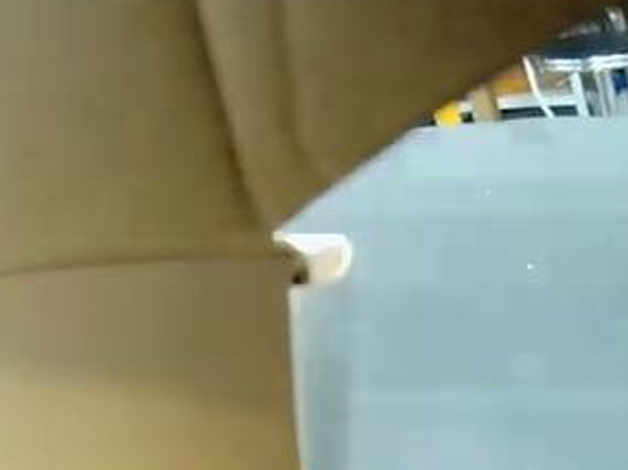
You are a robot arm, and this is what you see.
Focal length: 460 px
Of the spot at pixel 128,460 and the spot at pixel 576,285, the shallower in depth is the spot at pixel 128,460.
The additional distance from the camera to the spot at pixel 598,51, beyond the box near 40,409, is 958 millimetres.
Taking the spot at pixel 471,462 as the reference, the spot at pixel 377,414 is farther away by 48 millimetres.
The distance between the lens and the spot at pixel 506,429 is 175 millimetres.
